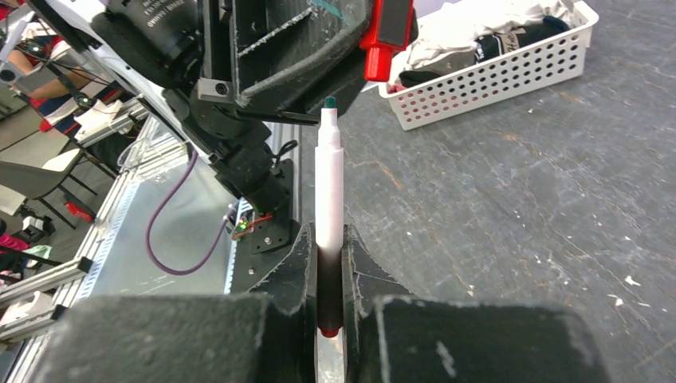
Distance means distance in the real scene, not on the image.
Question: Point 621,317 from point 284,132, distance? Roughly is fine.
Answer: About 61 centimeters.

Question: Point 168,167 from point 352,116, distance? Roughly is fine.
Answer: About 51 centimeters.

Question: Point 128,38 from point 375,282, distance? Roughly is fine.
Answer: About 24 centimeters.

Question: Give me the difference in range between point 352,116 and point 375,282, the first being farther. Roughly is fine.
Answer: About 59 centimeters.

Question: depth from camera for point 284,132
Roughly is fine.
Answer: About 74 centimeters.

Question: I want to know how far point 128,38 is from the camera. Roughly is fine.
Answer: About 23 centimeters.

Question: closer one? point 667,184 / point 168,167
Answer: Point 667,184.

